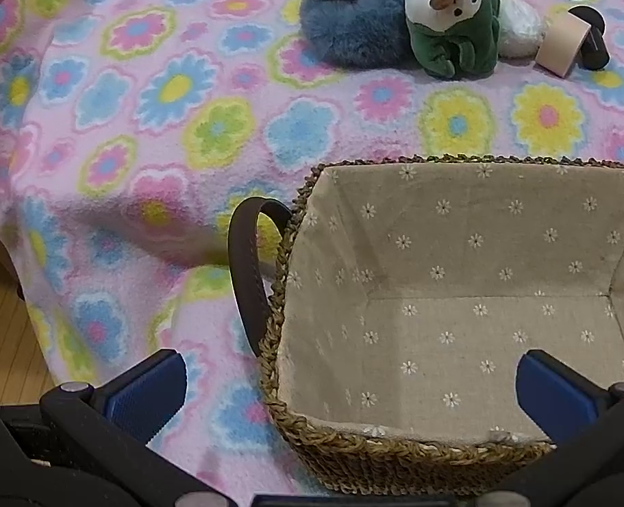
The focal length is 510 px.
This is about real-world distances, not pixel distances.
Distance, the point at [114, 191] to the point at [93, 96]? 4.2 inches
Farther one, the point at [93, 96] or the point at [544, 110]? the point at [93, 96]
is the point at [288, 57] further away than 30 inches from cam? no
